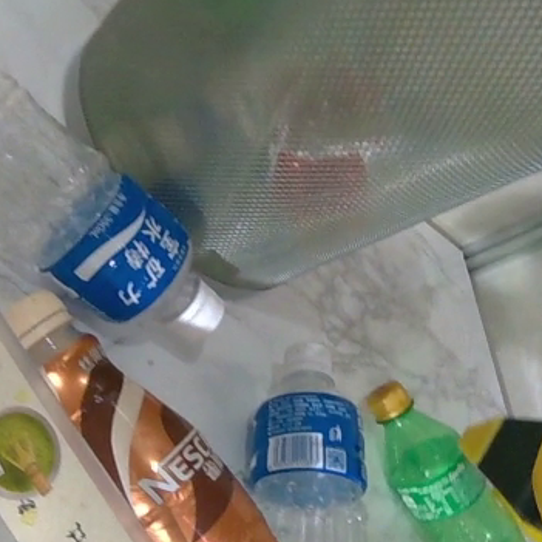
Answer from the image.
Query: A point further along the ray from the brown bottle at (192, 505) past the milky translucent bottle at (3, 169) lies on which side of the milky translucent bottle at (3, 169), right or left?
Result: Left.
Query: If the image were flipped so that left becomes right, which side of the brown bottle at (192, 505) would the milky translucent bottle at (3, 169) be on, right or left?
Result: Right.
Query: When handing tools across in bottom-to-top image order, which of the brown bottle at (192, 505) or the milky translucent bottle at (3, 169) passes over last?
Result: The milky translucent bottle.
